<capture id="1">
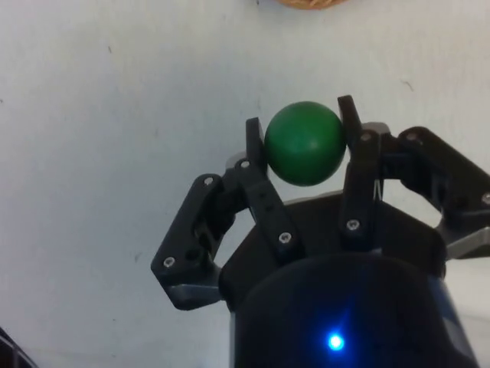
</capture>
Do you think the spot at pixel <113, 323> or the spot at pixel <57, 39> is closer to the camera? the spot at pixel <57, 39>
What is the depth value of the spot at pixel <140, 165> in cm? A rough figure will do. 46 centimetres
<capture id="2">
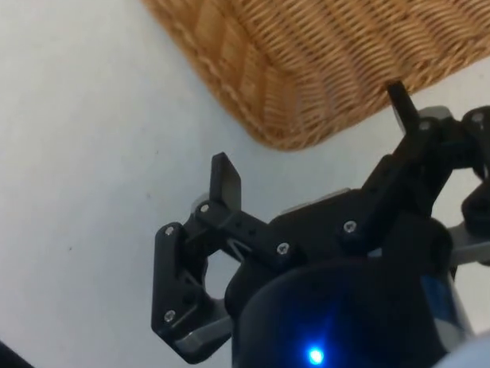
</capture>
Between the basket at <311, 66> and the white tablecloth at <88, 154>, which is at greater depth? the white tablecloth
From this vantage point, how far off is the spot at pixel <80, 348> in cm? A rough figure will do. 60 centimetres
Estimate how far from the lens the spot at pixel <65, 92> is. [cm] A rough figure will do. 40 centimetres
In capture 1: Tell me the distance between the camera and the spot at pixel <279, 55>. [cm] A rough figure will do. 39 centimetres
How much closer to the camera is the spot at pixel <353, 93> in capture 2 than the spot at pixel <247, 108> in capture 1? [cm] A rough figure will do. 8 centimetres
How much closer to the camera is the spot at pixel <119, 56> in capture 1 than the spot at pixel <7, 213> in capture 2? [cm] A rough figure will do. 9 centimetres
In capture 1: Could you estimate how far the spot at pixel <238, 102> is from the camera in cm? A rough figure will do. 42 centimetres
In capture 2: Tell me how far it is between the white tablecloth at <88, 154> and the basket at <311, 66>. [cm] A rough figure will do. 21 centimetres
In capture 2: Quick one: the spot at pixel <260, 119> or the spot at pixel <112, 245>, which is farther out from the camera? the spot at pixel <112, 245>
